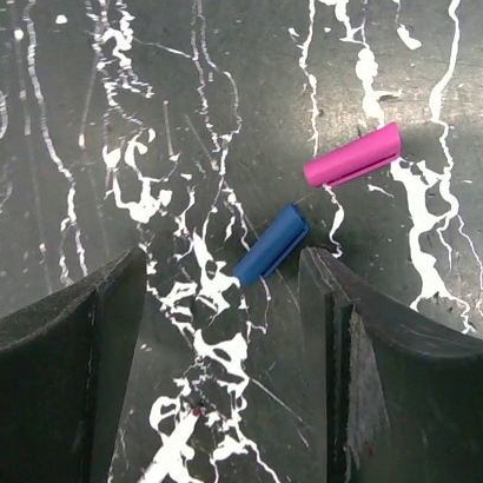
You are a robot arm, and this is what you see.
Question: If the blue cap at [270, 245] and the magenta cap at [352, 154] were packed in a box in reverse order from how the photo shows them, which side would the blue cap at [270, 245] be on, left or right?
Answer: right

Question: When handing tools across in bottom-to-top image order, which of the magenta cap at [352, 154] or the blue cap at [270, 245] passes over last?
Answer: the magenta cap

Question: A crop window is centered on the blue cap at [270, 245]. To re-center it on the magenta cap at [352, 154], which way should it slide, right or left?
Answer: right

